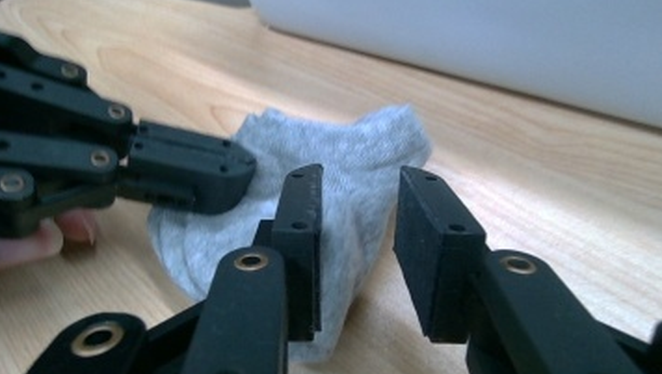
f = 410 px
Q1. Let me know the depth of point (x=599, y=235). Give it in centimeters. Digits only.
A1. 12.9

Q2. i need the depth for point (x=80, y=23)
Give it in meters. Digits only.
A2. 0.304

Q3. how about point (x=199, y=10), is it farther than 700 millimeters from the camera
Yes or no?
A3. no

